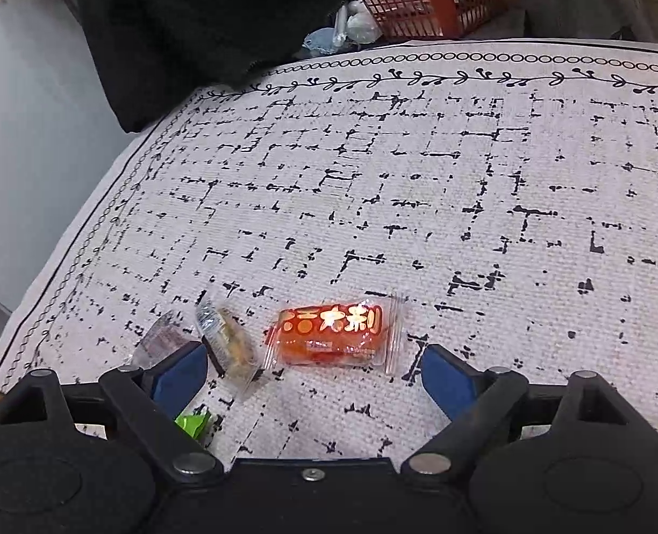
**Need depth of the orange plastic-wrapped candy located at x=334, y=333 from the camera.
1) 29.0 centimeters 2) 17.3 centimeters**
2)

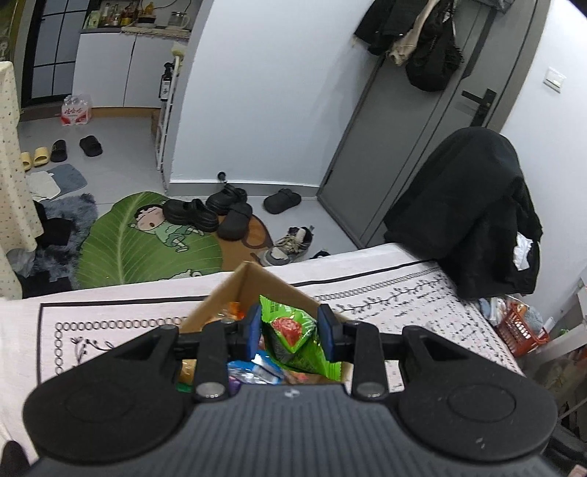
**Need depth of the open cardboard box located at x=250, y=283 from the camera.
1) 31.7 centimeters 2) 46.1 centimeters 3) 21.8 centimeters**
1)

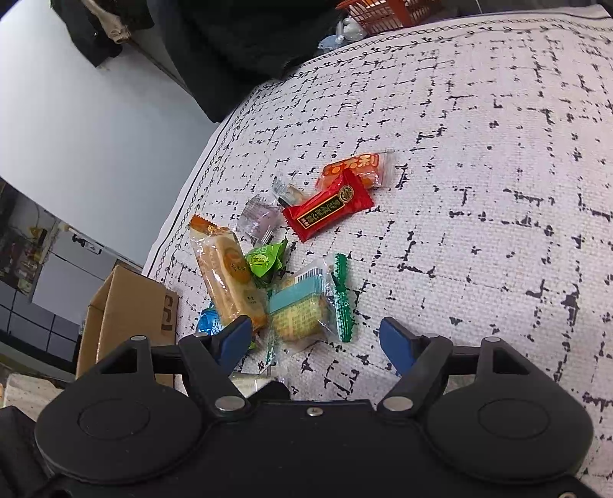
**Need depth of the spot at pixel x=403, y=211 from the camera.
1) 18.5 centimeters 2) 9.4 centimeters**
1)

